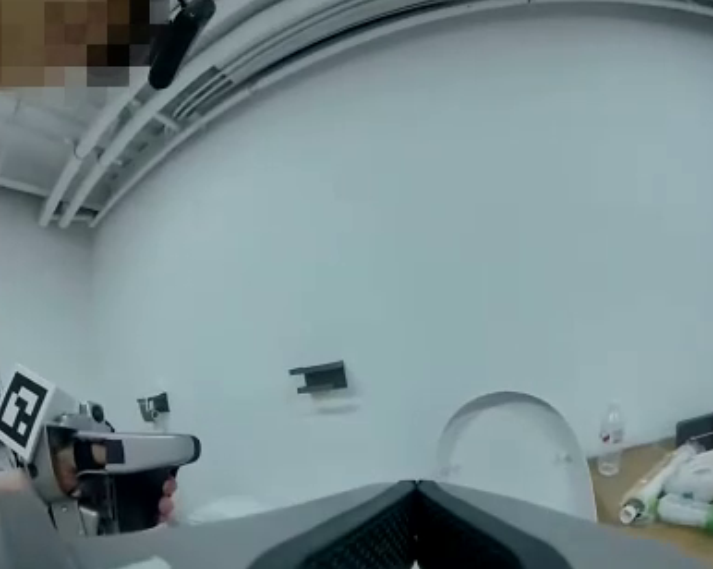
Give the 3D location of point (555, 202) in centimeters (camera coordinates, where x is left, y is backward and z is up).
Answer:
(-60.2, -74.5, 29.0)

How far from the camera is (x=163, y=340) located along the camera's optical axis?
1.452m

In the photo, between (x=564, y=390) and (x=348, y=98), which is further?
(x=348, y=98)

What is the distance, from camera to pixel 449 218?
2.894 ft

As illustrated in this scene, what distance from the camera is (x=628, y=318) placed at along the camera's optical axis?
0.579m

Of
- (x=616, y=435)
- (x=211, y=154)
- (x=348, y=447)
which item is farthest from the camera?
(x=211, y=154)

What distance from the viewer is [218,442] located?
1.175 metres

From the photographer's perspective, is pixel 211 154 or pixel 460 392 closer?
pixel 460 392

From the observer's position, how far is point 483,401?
535 mm

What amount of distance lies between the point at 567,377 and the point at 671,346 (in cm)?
36.7

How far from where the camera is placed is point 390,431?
2.752 feet

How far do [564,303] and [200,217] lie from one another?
5.398ft

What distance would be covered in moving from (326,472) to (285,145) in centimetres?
136.9

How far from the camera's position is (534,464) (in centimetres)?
43.6

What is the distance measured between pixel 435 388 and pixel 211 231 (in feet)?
4.100

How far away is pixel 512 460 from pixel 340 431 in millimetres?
622

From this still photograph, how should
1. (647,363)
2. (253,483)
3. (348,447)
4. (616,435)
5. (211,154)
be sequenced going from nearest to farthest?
(616,435), (647,363), (348,447), (253,483), (211,154)

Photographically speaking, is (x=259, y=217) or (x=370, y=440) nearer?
(x=370, y=440)

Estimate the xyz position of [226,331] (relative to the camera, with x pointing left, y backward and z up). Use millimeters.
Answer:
(581, -1223, -189)

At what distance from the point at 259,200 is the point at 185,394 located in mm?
1009

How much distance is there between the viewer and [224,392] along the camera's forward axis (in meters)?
1.188

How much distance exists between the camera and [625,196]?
0.646 metres

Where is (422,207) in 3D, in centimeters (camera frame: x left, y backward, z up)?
(-21.1, -92.9, 26.2)
